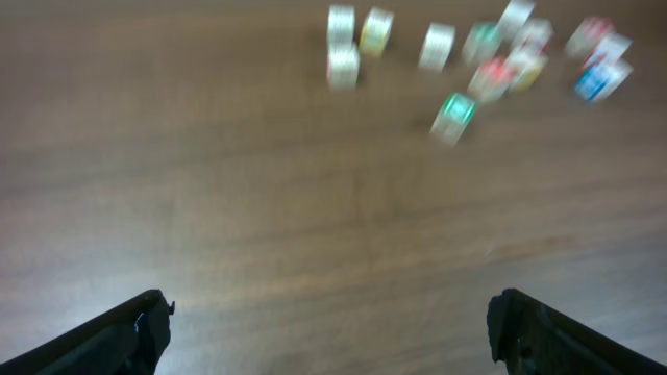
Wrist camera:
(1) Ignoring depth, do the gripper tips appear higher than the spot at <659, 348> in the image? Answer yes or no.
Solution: Yes.
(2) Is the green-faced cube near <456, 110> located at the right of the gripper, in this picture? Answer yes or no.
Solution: yes
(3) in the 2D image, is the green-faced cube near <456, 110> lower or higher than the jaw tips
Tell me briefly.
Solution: In the 2D image, the green-faced cube near <456, 110> appears higher than the jaw tips.
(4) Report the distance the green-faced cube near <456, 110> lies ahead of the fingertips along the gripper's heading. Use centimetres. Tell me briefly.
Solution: Close to 27.7 centimetres.
